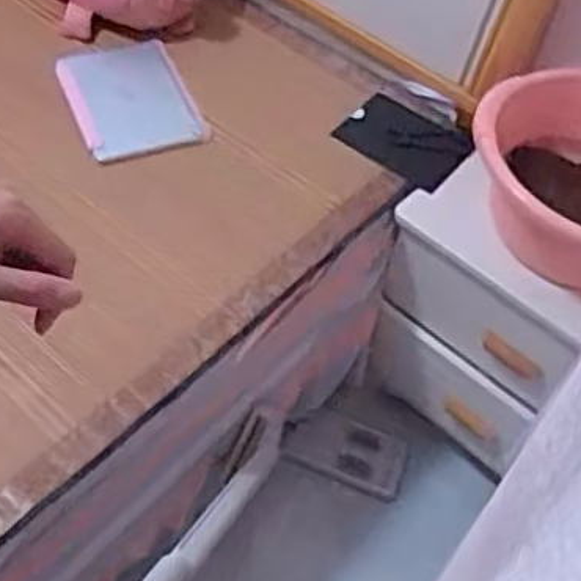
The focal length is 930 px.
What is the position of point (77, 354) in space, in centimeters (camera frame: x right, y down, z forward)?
(-26.3, 7.9, 113.9)

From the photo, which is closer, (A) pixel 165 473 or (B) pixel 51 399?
(B) pixel 51 399

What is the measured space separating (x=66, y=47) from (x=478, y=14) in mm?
686

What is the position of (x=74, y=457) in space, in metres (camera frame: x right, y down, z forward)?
(-0.249, 0.193, 1.068)

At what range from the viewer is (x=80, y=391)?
1117 mm

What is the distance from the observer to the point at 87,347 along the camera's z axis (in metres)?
1.146

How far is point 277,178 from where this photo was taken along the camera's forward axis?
4.454 feet

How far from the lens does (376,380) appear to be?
62.30 inches

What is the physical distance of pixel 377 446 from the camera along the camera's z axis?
5.196 feet

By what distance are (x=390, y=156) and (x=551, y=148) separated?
0.242 metres

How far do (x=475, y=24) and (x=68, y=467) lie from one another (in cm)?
100.4

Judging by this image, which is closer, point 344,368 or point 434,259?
point 434,259

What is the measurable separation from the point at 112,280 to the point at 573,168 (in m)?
0.705

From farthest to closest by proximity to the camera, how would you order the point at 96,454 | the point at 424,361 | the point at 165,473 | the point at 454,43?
the point at 454,43, the point at 424,361, the point at 165,473, the point at 96,454

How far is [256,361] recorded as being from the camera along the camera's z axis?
1.290 metres

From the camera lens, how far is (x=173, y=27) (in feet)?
5.068

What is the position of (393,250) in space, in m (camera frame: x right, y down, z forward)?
(0.153, -0.061, 1.409)

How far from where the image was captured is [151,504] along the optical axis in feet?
4.206

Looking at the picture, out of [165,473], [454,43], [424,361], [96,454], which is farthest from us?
[454,43]

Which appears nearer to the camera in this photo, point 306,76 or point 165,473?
point 165,473

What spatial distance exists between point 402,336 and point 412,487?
0.256 meters

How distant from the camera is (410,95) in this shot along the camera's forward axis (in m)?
1.474

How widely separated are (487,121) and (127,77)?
0.564 metres
